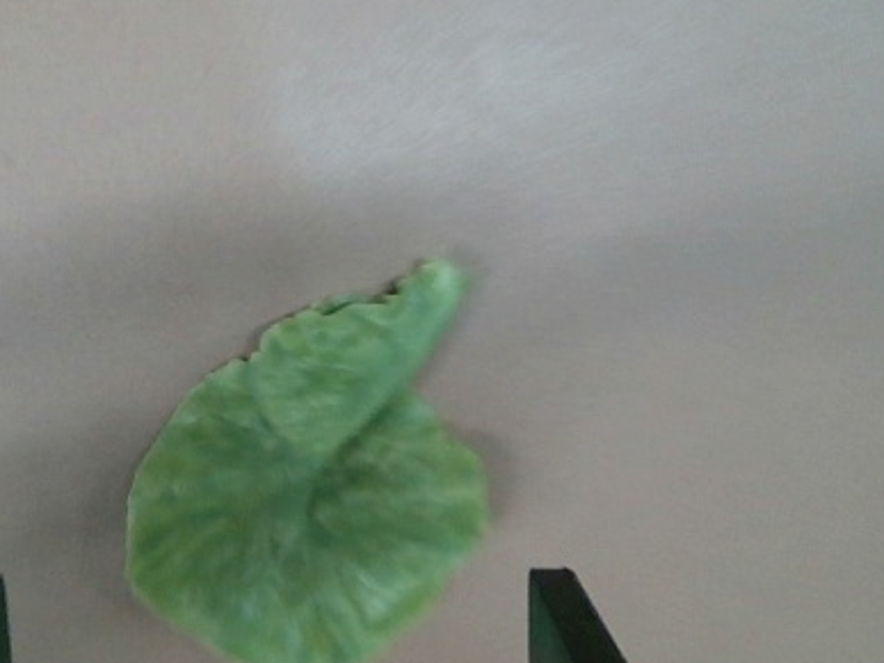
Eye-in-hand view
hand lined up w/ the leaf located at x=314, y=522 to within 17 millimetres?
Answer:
no
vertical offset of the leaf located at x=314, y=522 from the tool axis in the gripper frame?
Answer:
down by 43 millimetres
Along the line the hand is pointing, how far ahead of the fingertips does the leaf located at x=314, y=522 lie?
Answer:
roughly 128 millimetres
